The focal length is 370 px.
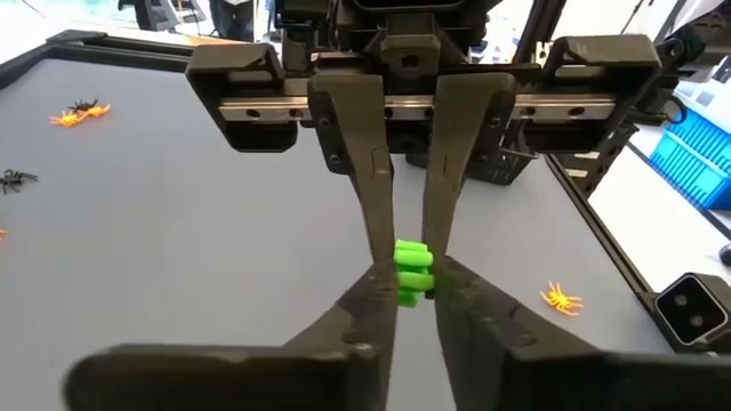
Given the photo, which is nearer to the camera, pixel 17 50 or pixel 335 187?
pixel 335 187

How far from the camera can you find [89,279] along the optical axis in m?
0.278

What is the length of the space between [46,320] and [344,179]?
27.6 cm

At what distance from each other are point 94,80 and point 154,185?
10.80 inches

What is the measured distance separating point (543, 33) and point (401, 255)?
1.878ft

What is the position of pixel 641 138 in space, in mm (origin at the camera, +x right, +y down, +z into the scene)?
(1814, -470, 2437)

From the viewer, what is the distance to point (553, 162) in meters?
0.505

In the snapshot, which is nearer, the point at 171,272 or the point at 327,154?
the point at 327,154

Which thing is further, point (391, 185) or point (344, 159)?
point (344, 159)

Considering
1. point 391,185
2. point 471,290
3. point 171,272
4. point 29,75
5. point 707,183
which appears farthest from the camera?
point 707,183

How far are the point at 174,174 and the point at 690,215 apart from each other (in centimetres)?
236.1

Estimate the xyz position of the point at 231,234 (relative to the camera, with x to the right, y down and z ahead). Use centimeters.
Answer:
(-12.3, 2.3, 33.0)

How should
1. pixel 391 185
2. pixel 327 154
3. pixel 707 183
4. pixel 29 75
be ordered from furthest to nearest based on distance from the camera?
pixel 707 183 > pixel 29 75 > pixel 327 154 > pixel 391 185

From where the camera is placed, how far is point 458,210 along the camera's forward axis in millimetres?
398

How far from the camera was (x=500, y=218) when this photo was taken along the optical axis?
0.396m

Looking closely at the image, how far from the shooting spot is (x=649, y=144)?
235.9 cm

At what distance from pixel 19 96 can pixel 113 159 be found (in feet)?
0.645

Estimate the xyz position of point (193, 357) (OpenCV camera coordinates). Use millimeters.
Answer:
(-17, 14, 35)

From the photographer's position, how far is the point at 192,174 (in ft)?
1.270

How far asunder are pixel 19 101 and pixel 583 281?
2.193ft

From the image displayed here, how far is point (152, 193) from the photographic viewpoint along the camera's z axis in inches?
14.05

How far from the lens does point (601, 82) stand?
153 millimetres

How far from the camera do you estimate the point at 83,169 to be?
372mm
